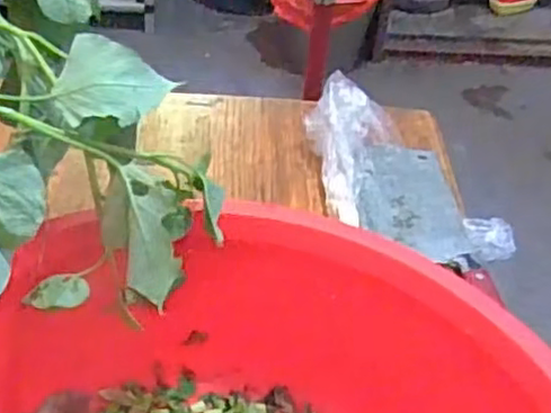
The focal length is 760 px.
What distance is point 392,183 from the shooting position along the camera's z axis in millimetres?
731

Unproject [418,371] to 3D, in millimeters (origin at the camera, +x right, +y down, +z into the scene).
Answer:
(84, 98, 452)

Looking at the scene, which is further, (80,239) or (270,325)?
(270,325)

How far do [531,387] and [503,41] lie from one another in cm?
192.1

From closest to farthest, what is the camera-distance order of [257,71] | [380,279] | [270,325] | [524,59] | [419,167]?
[380,279]
[270,325]
[419,167]
[257,71]
[524,59]

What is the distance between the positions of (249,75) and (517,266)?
0.836m

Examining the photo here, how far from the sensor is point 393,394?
46.7cm

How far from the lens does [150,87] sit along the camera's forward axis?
1.356 feet

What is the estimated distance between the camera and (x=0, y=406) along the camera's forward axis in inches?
17.61

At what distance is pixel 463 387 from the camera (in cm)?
43.0

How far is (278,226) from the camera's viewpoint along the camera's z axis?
461mm

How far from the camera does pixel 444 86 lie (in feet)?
6.434

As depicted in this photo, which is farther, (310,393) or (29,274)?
(310,393)

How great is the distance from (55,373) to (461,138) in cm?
150.8

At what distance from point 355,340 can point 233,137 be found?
0.358 m

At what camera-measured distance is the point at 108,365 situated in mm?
488

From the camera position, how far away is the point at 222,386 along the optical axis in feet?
1.661

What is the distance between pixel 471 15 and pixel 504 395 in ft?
6.133

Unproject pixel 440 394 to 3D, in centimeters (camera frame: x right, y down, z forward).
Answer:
(9.5, 10.9, 44.4)

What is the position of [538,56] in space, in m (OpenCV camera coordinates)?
(0.757, -0.432, 2.192)

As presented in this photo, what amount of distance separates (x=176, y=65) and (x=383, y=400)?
5.269 feet

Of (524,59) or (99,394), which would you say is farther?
(524,59)

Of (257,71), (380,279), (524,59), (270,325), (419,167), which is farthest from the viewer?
(524,59)
